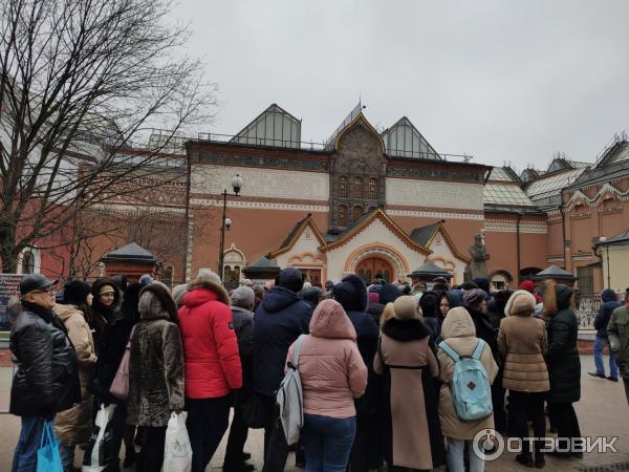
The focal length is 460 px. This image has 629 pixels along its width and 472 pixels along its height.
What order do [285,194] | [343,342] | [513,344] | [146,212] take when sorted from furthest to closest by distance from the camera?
[285,194] → [146,212] → [513,344] → [343,342]

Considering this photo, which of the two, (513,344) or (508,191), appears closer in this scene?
(513,344)

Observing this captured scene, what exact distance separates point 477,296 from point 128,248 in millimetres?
6339

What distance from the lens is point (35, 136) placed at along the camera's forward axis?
9961 millimetres

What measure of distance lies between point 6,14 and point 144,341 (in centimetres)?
827

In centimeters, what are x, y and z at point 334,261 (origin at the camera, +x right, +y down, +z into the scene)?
(113, 143, 2559)

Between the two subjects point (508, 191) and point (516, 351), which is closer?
point (516, 351)

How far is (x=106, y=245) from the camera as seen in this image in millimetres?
24875

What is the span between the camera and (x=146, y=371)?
433cm

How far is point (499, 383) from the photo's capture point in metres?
6.02

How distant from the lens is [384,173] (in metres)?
29.2

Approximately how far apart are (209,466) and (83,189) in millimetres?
7112

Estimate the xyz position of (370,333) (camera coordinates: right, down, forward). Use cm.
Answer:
(56, 97, 460)

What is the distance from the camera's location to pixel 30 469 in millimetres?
4246

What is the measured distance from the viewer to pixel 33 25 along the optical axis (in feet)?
29.5

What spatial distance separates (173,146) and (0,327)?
546 cm

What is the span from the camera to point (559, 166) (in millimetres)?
45156

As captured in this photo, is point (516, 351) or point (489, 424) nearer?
point (489, 424)

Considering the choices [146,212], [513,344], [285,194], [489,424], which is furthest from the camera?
[285,194]

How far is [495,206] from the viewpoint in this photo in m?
36.0

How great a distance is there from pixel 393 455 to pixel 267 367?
4.77 feet

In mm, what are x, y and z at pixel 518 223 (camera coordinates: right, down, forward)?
(15172, -897, 34312)

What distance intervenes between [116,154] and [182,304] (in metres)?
8.19
